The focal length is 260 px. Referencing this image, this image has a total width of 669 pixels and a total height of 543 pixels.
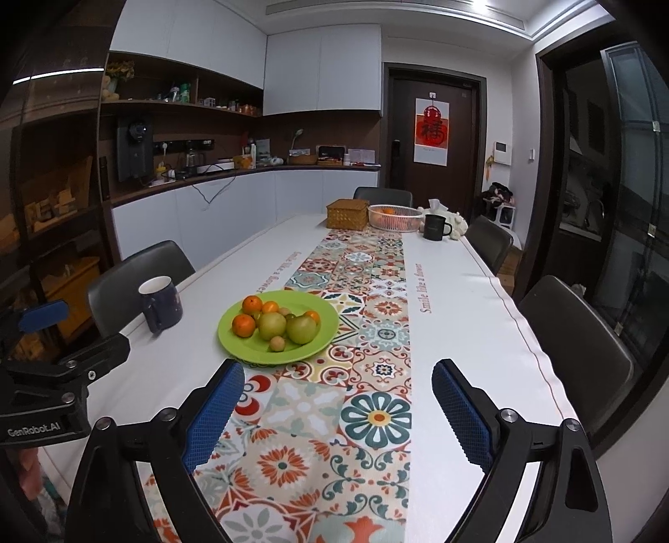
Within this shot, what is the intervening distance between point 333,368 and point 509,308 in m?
0.463

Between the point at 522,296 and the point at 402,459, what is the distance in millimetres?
2087

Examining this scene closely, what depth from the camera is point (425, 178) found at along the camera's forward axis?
2.276 metres

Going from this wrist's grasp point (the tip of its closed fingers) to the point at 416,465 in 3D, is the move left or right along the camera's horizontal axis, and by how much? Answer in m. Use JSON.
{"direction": "right", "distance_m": 0.089}

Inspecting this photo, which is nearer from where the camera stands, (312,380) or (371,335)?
(312,380)

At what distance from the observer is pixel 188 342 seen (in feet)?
1.359

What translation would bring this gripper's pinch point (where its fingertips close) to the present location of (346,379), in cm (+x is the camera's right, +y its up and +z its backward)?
(1.1, -9.8, -23.3)

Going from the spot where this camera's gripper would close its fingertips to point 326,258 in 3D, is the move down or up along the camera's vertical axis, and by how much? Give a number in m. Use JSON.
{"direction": "up", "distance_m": 0.124}

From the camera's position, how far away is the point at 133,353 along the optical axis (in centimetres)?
36.5

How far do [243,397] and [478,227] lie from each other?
1.070m

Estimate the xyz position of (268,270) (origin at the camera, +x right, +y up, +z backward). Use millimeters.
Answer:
(-194, 48, -700)

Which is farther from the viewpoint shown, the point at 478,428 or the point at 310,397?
the point at 310,397

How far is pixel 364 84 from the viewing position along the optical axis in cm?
157.8

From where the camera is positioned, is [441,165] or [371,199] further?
[441,165]

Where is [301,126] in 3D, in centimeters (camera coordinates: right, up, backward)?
(-34.9, 152.4, -208.3)

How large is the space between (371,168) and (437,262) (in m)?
1.482

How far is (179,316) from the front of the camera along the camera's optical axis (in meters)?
0.464

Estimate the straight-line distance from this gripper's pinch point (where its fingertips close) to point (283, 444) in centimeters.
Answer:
21.1

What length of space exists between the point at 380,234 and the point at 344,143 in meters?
1.545

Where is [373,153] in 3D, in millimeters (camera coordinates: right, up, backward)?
(313, 1200, -2072)

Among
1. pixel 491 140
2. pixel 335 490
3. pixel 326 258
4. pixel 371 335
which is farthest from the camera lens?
pixel 491 140

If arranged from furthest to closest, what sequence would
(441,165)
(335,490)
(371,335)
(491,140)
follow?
(441,165), (491,140), (371,335), (335,490)

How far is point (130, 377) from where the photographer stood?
31.3 cm

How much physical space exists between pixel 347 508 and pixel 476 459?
0.708 ft

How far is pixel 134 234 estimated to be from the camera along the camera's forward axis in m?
0.845

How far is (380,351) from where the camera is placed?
0.419 meters

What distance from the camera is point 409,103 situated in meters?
1.953
